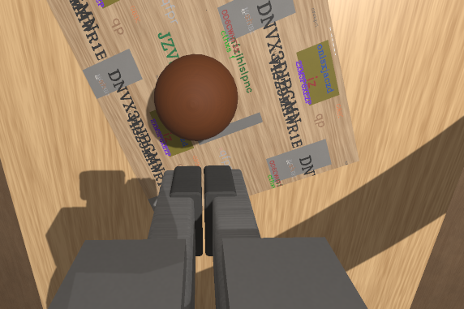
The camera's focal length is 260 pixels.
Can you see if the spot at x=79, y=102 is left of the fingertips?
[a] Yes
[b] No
[a]

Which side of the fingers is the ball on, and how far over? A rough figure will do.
Left 4 millimeters.

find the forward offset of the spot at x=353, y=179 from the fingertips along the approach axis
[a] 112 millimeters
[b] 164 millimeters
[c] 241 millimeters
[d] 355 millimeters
[b]

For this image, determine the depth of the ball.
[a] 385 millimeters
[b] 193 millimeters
[b]

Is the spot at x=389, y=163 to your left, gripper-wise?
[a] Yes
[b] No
[b]

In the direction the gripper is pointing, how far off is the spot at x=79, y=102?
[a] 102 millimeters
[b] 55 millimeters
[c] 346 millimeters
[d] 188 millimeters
[d]

